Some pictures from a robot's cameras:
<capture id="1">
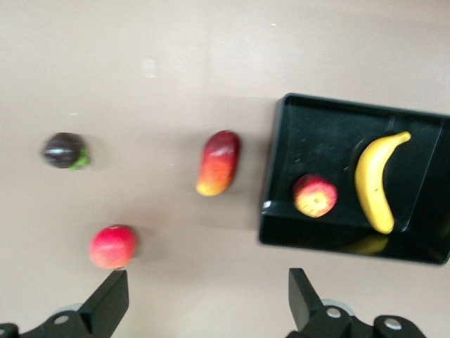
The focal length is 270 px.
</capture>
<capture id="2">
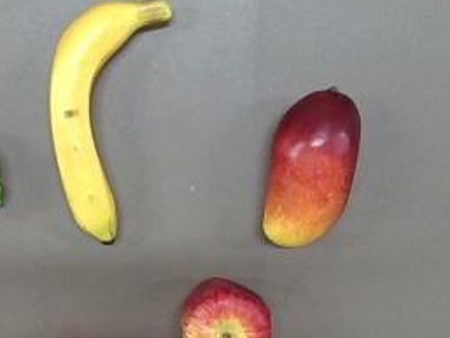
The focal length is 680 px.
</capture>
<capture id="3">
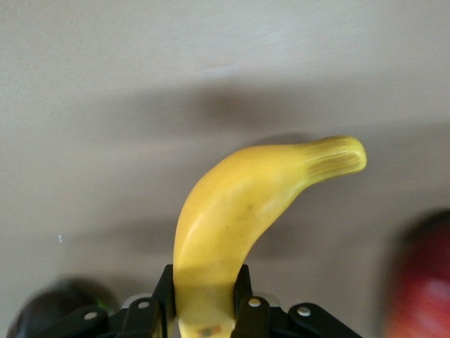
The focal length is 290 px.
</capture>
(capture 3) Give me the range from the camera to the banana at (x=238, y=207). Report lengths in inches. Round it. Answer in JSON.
{"answer_in": 5}

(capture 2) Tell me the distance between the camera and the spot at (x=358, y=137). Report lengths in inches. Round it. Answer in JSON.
{"answer_in": 20}

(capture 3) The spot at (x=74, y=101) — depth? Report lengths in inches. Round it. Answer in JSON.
{"answer_in": 7}

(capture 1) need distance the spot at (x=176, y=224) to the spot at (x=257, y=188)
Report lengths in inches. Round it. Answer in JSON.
{"answer_in": 7}

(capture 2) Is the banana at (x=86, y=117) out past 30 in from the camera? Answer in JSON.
{"answer": false}

